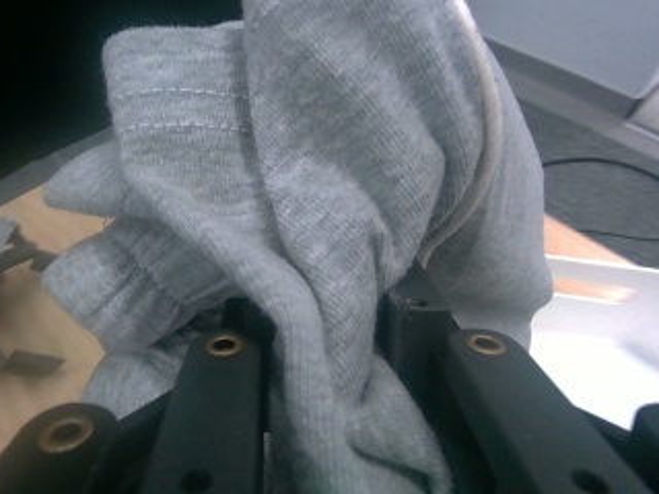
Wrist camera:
Question: Which of the white tub at (645, 340) and the grey cloth at (336, 186) is at the front, depth-wise?
Answer: grey cloth

Question: How far would I have to move to get from pixel (287, 334) to the white tub at (645, 340) in a straight line? Give it in metres.
Answer: 0.426

Question: From the camera's viewpoint, is pixel (25, 365) closer in than pixel (365, 194)? Reply YES or NO.
Answer: NO.

Question: Can you tell how far pixel (359, 350) is from the camera? Give it in metres.
Answer: 0.083

Question: Need the closer of pixel (563, 93) and pixel (285, 106) to the camera.
Answer: pixel (285, 106)

Question: Estimate depth: pixel (287, 334). Give it in metres.
Answer: 0.077

Question: Work out how far pixel (347, 219) is from the camera's viewpoint. Give it in metres.
Answer: 0.086

